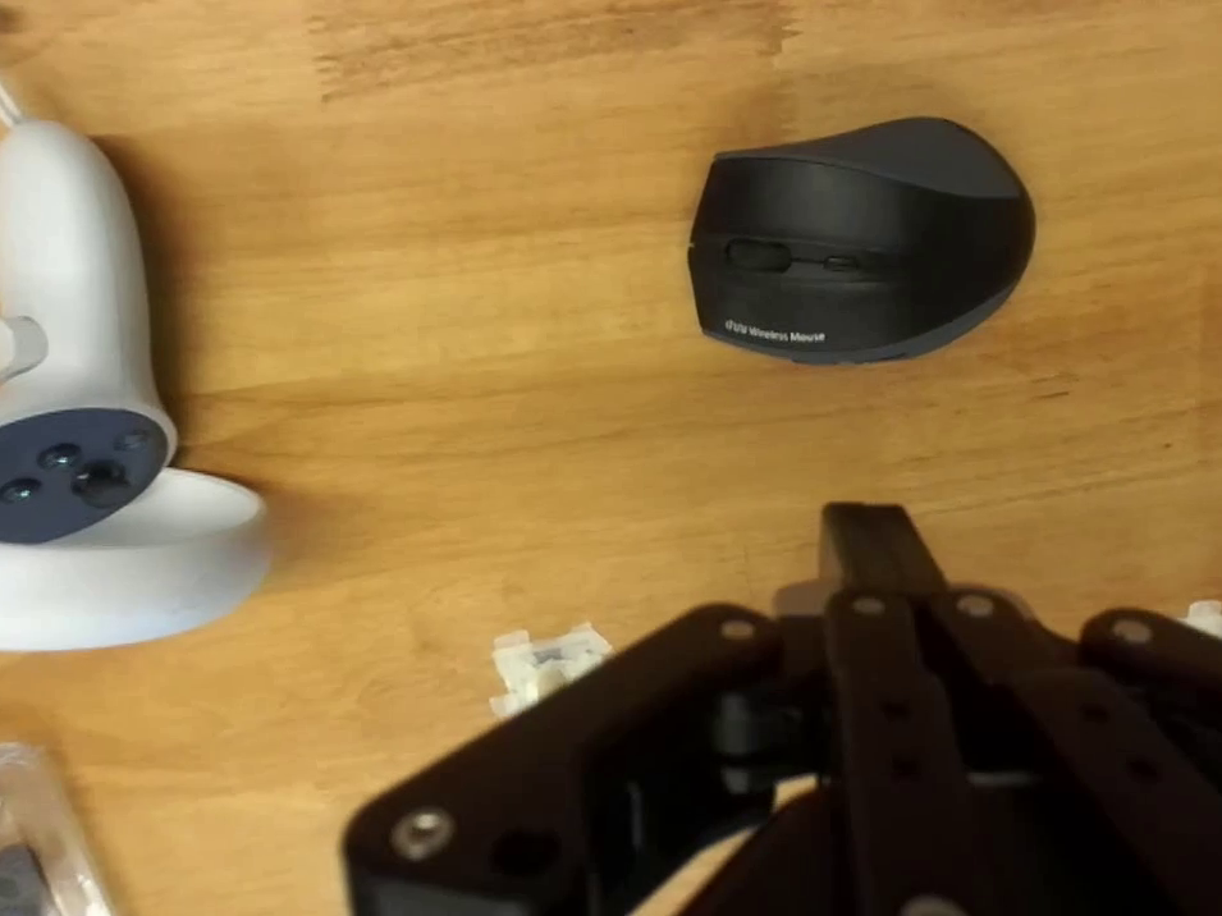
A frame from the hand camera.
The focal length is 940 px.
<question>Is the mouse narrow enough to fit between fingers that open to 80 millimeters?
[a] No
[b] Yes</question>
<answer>b</answer>
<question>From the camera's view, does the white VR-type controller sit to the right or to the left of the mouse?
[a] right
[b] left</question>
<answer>b</answer>
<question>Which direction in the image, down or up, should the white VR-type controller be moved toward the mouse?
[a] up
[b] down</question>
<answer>a</answer>
